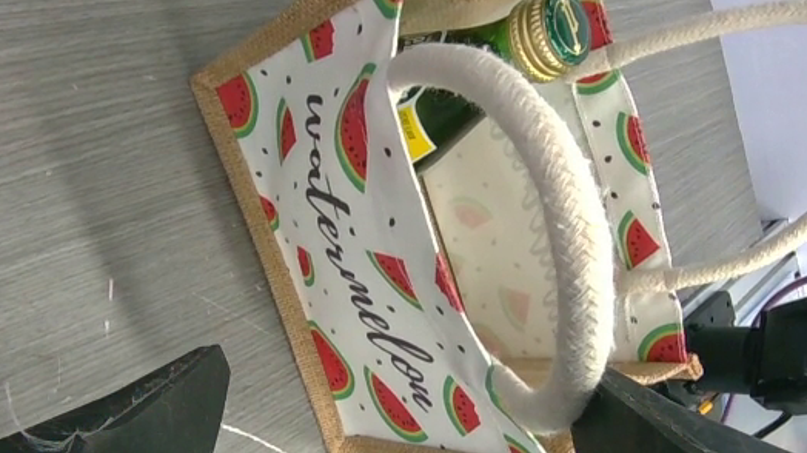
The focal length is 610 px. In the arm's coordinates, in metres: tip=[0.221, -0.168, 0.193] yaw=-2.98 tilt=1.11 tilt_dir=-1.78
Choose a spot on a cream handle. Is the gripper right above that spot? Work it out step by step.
Cream handle: at (558, 228)
Going straight down, the gripper lands at: (173, 356)
Offset right in the picture ≈ -0.001 m
Offset up in the picture ≈ 0.024 m
Picture right, in the arm's axes = (cos(yaw), sin(yaw)) = (cos(-2.98), sin(-2.98)) = (-0.987, -0.161)
Picture up, in the arm's axes = (-sin(yaw), cos(yaw)) = (0.161, -0.987)
Move = offset right × picture right + offset up × picture up = -0.001 × (-0.987, -0.161) + 0.024 × (0.161, -0.987) = (0.005, -0.024) m
Target = tip + move = (0.221, -0.168) + (0.005, -0.024) = (0.226, -0.192) m
Distance to move = √(0.005² + (-0.024)²) = 0.025 m
Lined up (within 0.02 m)? 0.025 ≥ 0.02, so no
